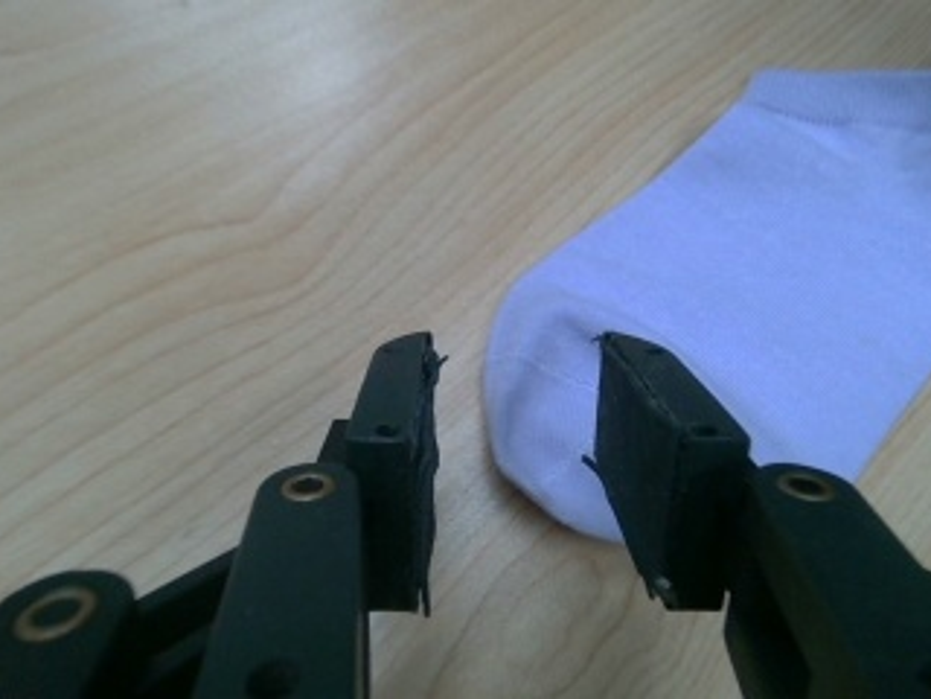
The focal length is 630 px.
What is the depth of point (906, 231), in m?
0.17
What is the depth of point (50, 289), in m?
0.15
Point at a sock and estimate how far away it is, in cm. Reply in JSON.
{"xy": [856, 214], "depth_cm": 16.7}
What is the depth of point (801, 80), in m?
0.19
